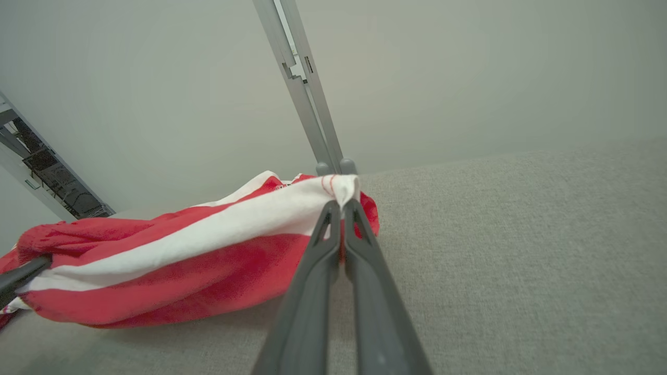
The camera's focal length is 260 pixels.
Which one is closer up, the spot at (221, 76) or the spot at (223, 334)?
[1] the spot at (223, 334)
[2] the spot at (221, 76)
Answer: [1]
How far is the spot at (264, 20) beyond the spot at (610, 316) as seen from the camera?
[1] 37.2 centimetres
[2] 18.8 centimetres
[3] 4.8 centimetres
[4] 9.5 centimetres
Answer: [1]
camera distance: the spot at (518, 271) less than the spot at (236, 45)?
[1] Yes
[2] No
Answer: [1]
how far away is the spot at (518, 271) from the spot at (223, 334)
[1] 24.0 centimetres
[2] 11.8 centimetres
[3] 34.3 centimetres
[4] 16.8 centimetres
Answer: [1]
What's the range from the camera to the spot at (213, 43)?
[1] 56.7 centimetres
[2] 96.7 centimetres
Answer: [1]
